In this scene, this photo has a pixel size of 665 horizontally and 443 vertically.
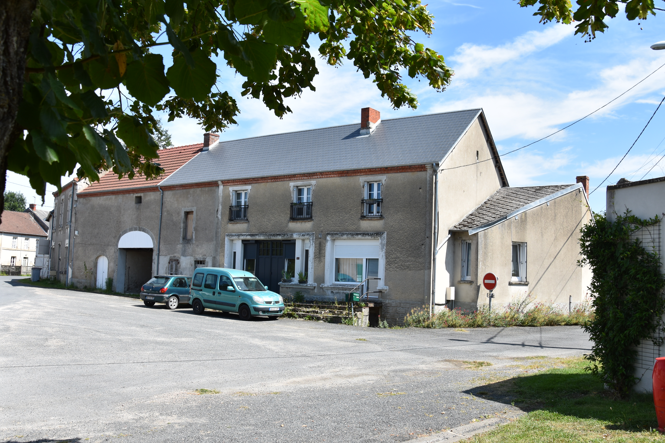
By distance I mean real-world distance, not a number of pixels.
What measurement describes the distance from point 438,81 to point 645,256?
423cm

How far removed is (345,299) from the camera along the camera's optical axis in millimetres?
22032

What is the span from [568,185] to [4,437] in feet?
80.4

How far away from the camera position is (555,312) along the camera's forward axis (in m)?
23.3

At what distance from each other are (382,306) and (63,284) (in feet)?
73.3

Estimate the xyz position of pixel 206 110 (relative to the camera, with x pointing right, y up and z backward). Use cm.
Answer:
(-166, 146, -748)

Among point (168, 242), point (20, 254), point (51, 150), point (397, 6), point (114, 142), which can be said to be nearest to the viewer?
point (51, 150)

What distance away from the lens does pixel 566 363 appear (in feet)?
38.7

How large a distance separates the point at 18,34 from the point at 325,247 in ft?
74.3

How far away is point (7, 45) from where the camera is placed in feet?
5.34

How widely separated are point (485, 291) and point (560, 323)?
11.7ft

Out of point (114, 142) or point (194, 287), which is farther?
point (194, 287)

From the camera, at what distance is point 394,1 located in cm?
581

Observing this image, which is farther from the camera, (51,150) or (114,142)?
(114,142)

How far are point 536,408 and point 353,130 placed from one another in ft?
68.2

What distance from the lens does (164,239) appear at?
29.9 metres

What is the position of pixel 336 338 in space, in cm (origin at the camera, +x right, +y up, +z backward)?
(12, -329, -1587)

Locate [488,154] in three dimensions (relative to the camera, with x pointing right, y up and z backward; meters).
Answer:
(7.16, 3.06, -25.91)

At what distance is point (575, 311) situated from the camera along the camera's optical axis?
79.9ft

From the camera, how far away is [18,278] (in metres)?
47.7

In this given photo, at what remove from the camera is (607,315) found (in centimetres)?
824

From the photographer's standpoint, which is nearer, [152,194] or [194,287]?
[194,287]

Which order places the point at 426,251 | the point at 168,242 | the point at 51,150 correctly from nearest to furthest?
the point at 51,150
the point at 426,251
the point at 168,242
